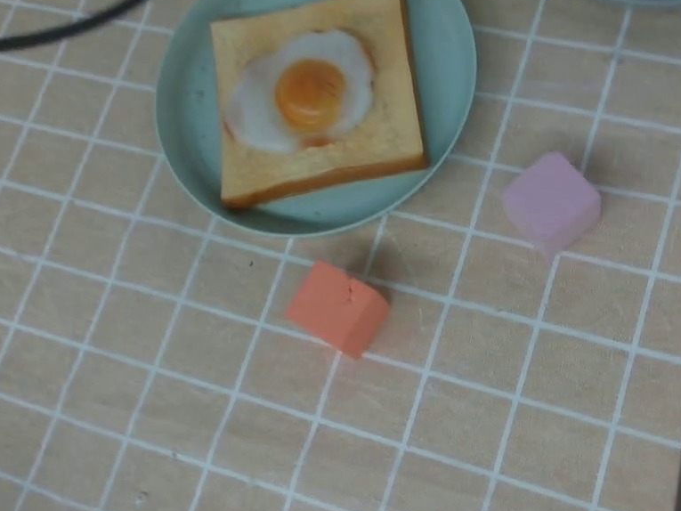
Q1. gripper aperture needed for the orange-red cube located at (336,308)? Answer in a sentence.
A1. I'd estimate 4.5 centimeters.

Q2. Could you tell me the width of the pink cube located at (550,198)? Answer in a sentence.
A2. I'd say 4.0 centimeters.

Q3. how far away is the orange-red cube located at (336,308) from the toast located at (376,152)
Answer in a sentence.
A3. That's roughly 9.2 centimeters.

